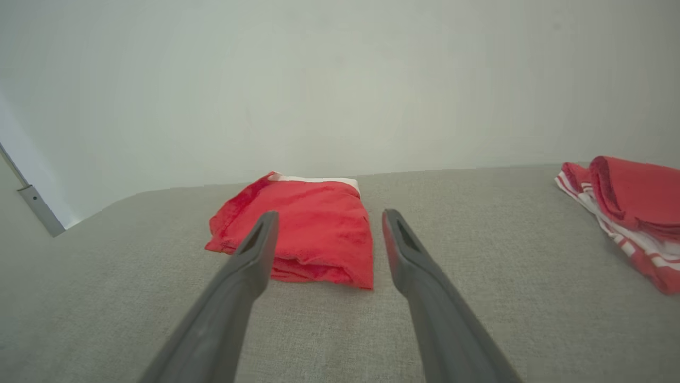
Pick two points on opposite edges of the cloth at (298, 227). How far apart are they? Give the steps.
Actual size ≈ 17.1 cm
Endpoints: (210, 219), (370, 235)
Size in pixels = √((370 − 210)² + (235 − 219)²) = 161 px
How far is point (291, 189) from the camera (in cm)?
31.7
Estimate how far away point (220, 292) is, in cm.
7.2
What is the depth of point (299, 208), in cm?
28.0
